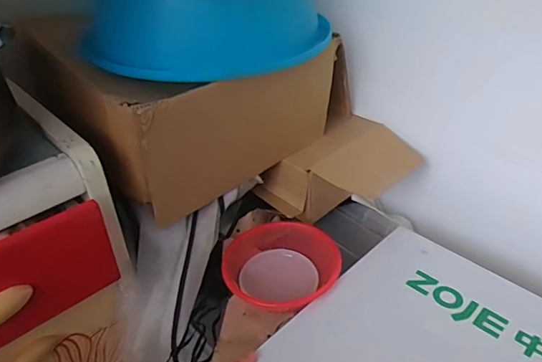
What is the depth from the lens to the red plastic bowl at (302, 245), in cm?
66.0
